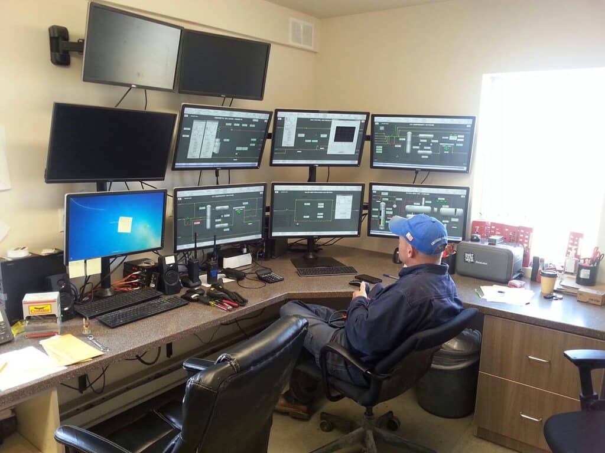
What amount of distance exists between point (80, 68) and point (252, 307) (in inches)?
55.0

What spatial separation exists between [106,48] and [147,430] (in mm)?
1603

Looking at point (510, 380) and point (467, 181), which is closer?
point (510, 380)

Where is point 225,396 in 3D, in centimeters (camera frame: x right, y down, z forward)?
(-19, 43, 119)

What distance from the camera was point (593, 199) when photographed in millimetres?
2715

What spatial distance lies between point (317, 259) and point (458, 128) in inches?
47.3

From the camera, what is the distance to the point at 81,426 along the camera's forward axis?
237 cm

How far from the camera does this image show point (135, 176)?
2.29m

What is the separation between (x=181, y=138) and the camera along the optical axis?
2469mm

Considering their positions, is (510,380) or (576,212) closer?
(510,380)

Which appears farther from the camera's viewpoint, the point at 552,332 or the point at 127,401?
the point at 127,401

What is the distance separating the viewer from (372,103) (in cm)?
341

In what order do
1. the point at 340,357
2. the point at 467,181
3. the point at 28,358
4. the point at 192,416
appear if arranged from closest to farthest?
the point at 192,416 → the point at 28,358 → the point at 340,357 → the point at 467,181

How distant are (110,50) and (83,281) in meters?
1.12

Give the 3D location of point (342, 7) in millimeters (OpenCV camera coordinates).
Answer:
(279, -1509, 3238)

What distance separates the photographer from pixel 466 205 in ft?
9.47

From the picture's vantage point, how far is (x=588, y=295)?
2.41 metres

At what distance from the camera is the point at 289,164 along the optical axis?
3.00 meters

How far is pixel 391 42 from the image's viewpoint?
327 centimetres

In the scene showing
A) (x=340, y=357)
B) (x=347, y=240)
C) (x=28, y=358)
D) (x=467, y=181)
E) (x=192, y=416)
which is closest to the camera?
(x=192, y=416)

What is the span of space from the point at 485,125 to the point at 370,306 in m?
1.69

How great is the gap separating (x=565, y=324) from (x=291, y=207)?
1596 millimetres

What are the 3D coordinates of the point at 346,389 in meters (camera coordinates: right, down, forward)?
(0.20, 0.72, 2.08)
